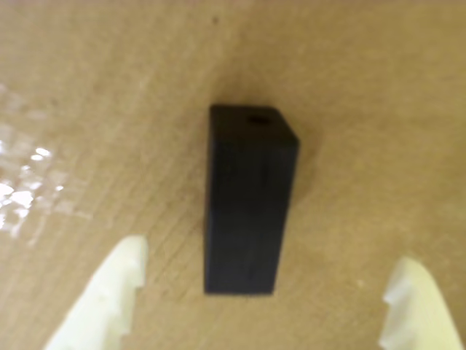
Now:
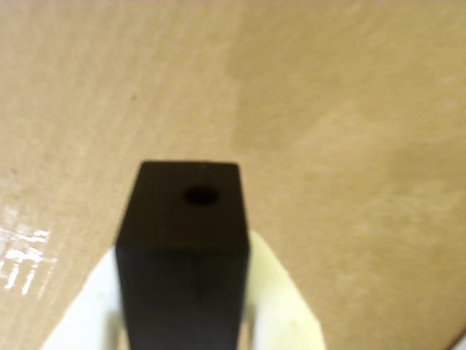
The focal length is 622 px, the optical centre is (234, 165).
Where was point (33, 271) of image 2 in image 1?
[62, 227]
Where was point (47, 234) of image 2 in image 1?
[85, 184]
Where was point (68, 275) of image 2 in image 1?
[104, 237]
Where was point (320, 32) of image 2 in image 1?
out of view
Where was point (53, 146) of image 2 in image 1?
[107, 74]
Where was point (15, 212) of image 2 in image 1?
[50, 153]
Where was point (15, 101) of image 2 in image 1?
[66, 11]
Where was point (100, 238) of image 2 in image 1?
[150, 194]
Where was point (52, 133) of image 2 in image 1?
[107, 58]
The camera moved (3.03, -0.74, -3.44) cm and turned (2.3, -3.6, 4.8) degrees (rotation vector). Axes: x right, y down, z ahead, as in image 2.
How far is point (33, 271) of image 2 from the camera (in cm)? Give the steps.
Match in image 1: (62, 227)
Lens distortion: small
Without the rotation = (62, 227) rotated by (-2.3, 3.6, -4.8) degrees = (109, 264)
Shift in x = 109 - 33 = 76 px
Pixels from centre = 109 - 234 = -125 px
Depth = (focal length * move right - pixels from centre * move ahead) / shift = (622 * 3.03 - (-125) * (-3.44)) / 76 = (1884.66 - 430) / 76 = 1454.66 / 76 = 19.1 cm
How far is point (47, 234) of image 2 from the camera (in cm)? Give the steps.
Match in image 1: (85, 184)
Lens distortion: small
Without the rotation = (85, 184) rotated by (-2.3, 3.6, -4.8) degrees = (129, 219)
Shift in x = 129 - 47 = 82 px
Pixels from centre = 129 - 234 = -105 px
Depth = (focal length * move right - pixels from centre * move ahead) / shift = (622 * 3.03 - (-105) * (-3.44)) / 82 = (1884.66 - 361.2) / 82 = 1523.46 / 82 = 18.6 cm
